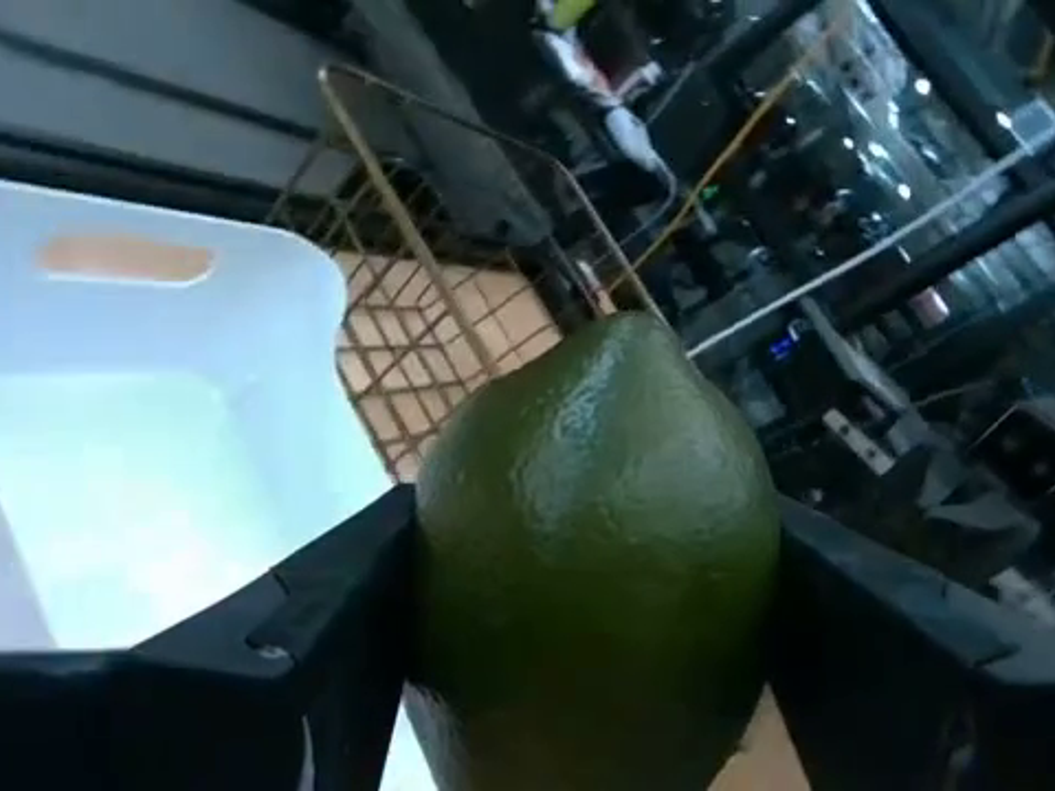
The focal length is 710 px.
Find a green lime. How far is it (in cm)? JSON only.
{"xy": [598, 539], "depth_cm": 7.5}
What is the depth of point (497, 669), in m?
0.08
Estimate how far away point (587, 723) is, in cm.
7.8
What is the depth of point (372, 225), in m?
0.45
